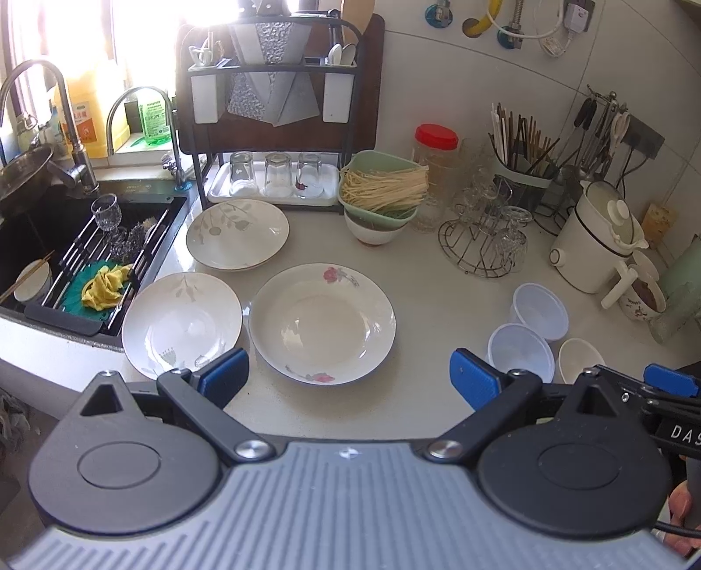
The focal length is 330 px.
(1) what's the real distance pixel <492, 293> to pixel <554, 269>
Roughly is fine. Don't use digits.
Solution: twenty-two centimetres
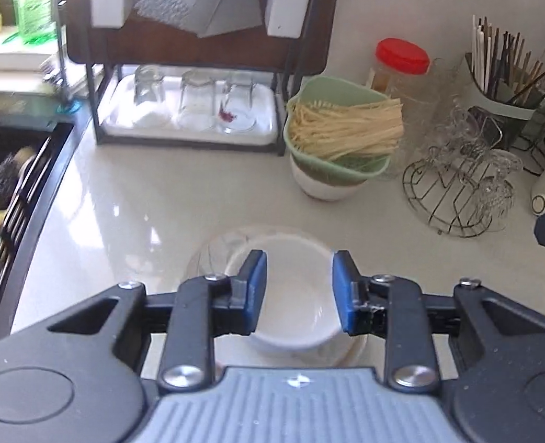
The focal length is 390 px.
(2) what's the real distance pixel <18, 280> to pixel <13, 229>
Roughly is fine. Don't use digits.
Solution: eleven centimetres
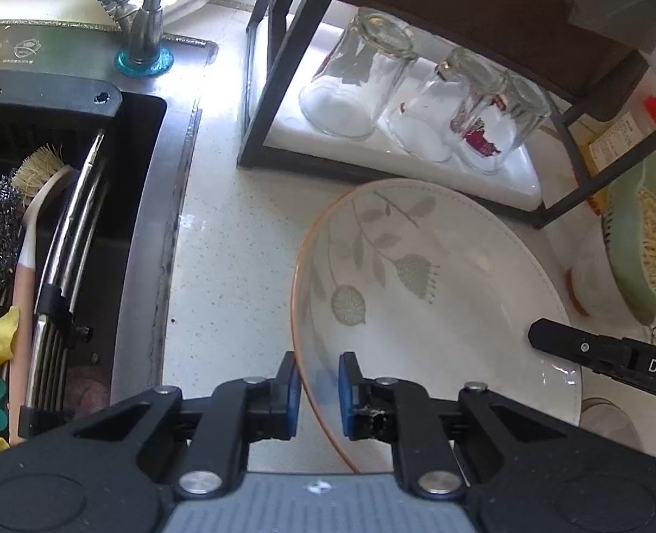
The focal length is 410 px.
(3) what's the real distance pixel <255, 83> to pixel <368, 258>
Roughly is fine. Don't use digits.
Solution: fifteen centimetres
